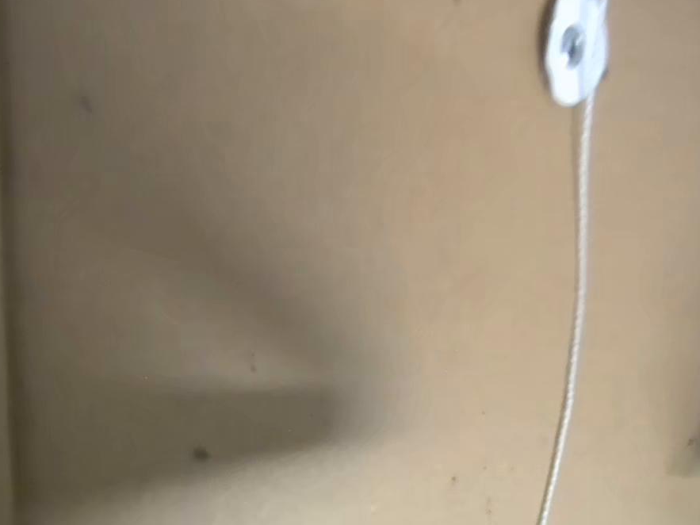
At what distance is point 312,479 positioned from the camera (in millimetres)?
111

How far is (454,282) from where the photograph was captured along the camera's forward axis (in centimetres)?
12.7

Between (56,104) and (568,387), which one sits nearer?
(56,104)

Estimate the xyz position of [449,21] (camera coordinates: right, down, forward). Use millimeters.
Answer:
(20, -47, 119)

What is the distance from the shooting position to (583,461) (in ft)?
0.55

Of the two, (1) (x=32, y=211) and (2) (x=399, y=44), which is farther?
(2) (x=399, y=44)

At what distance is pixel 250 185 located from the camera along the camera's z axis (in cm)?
9.7

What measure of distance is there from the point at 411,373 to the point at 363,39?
0.07m

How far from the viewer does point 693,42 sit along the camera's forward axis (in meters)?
0.17

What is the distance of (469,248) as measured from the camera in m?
0.13

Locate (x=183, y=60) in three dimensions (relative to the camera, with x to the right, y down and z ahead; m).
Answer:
(-0.028, -0.031, 0.089)

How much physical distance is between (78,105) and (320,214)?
0.04m

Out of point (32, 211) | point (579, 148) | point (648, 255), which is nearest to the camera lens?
point (32, 211)

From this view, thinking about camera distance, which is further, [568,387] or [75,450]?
[568,387]

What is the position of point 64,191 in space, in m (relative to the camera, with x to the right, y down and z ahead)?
(-0.043, -0.010, 0.080)

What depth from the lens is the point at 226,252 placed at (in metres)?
0.10

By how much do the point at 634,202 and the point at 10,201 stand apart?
0.528 ft

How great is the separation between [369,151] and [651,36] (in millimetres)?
100

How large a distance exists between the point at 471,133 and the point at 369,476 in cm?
7.7

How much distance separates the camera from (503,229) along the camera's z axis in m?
0.13

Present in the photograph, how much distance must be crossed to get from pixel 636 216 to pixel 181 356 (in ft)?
0.46

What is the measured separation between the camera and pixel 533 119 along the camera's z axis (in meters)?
0.14

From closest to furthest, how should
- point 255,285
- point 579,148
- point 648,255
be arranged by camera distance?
point 255,285 → point 579,148 → point 648,255
